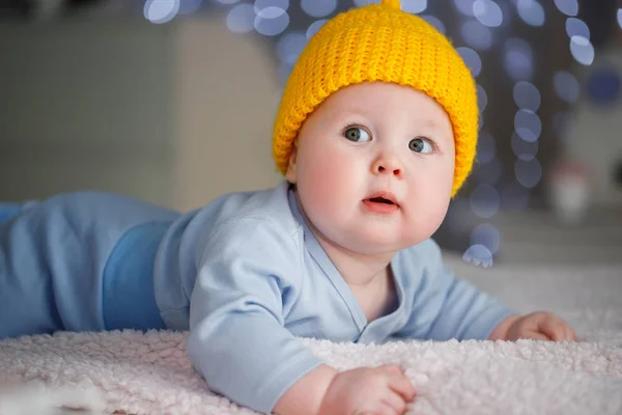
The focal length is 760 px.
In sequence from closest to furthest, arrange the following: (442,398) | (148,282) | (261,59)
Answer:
(442,398) < (148,282) < (261,59)

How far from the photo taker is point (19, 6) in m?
2.63

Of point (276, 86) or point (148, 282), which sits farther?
point (276, 86)

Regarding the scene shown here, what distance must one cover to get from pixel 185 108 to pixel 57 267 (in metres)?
1.73

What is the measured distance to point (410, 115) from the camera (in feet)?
3.04

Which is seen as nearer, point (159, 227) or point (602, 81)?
point (159, 227)

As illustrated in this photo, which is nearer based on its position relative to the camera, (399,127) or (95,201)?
(399,127)

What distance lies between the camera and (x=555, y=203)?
2887mm

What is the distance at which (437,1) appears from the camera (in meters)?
2.98

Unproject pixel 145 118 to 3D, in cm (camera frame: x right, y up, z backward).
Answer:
(-58, 31, -266)

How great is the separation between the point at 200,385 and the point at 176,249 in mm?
302

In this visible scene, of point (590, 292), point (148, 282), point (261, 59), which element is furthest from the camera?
point (261, 59)

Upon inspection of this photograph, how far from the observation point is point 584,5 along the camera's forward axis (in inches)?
108

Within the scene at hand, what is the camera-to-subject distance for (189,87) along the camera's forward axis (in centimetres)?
280

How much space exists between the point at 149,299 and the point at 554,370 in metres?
0.60

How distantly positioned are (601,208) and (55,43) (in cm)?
215

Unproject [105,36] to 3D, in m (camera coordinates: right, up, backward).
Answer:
(-0.71, 0.59, -2.63)

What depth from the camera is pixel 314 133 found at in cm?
95

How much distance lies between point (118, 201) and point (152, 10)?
1751 mm

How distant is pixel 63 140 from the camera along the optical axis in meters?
2.64

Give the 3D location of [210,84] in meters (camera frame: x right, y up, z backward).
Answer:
(-0.38, 0.47, -2.88)

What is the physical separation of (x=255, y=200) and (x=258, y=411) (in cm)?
34

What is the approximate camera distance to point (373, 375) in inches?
28.0
